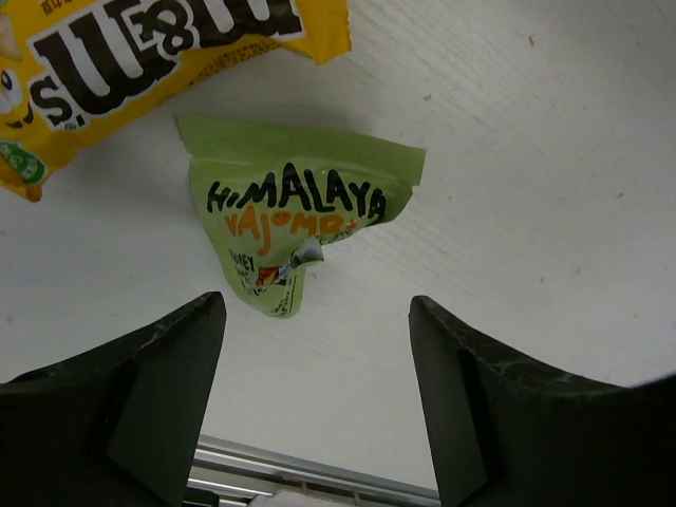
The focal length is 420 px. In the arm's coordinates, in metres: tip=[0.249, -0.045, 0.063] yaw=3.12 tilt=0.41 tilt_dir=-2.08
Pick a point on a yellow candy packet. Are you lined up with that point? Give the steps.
Yellow candy packet: at (137, 53)
Where the gripper would land: (305, 267)
Gap right in the picture ~ -0.047 m
Gap up in the picture ~ 0.082 m
Picture right, in the arm's axes = (cos(yaw), sin(yaw)) = (cos(3.12), sin(3.12)) = (-1.000, 0.022)
Picture up, in the arm's axes = (-sin(yaw), cos(yaw)) = (-0.022, -1.000)
Move = gap right * picture right + gap up * picture up = -0.047 * (-1.000, 0.022) + 0.082 * (-0.022, -1.000) = (0.045, -0.083) m
Goal = tip + move = (0.249, -0.045) + (0.045, -0.083) = (0.294, -0.128) m
Distance to move = sqrt(0.045**2 + (-0.083)**2) = 0.094 m
Lined up (within 0.02 m)? 0.094 >= 0.02, so no
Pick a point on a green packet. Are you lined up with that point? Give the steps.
Green packet: at (290, 217)
Where the gripper would land: (305, 267)
Gap right in the picture ~ -0.006 m
Gap up in the picture ~ 0.027 m
Picture right, in the arm's axes = (cos(yaw), sin(yaw)) = (cos(3.12), sin(3.12)) = (-1.000, 0.022)
Picture up, in the arm's axes = (-sin(yaw), cos(yaw)) = (-0.022, -1.000)
Move = gap right * picture right + gap up * picture up = -0.006 * (-1.000, 0.022) + 0.027 * (-0.022, -1.000) = (0.005, -0.027) m
Goal = tip + move = (0.249, -0.045) + (0.005, -0.027) = (0.254, -0.072) m
Distance to move = sqrt(0.005**2 + (-0.027)**2) = 0.027 m
Lined up (within 0.02 m)? 0.027 >= 0.02, so no
